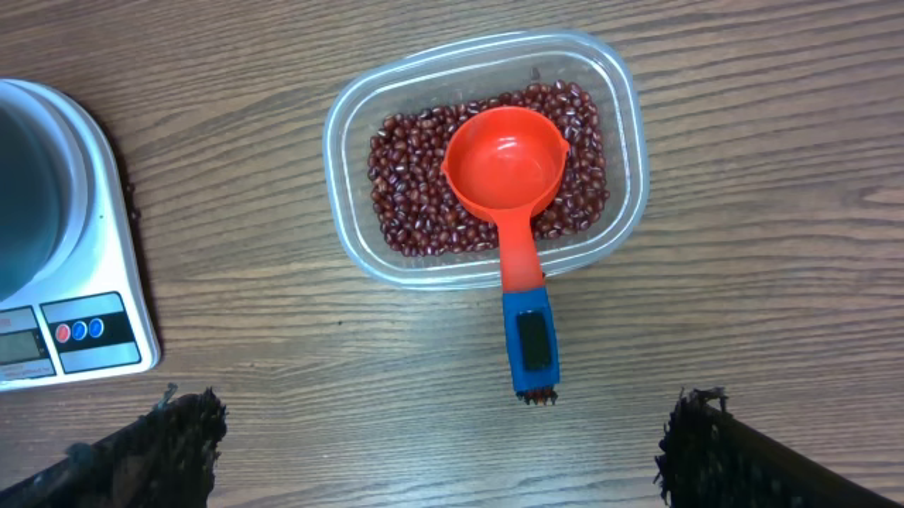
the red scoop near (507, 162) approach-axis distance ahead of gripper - 19.2 centimetres.
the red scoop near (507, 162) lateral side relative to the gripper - Right.
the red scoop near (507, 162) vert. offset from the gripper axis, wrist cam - Up 0.7 centimetres.
